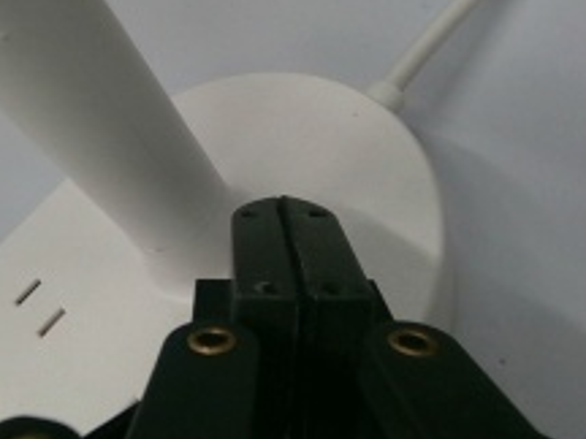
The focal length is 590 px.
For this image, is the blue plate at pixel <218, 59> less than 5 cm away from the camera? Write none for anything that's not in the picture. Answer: none
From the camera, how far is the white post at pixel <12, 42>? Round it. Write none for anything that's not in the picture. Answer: It's about 7 cm away.
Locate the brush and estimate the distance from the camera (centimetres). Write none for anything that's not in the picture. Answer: none
